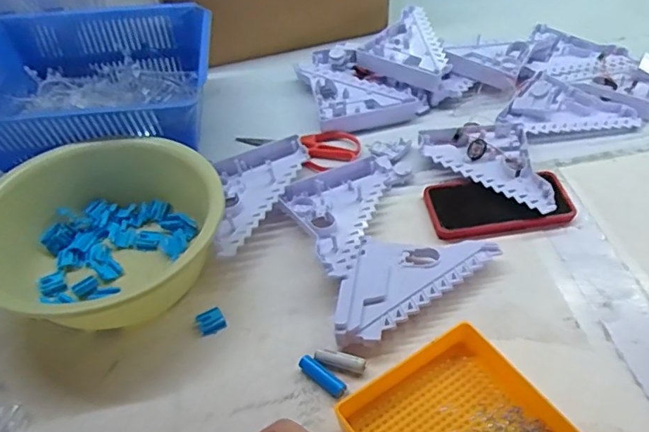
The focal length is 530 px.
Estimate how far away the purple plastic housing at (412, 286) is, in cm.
54.0
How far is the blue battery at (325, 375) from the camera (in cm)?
48.3
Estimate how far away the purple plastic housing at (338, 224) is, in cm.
59.1
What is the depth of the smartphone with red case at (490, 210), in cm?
60.9
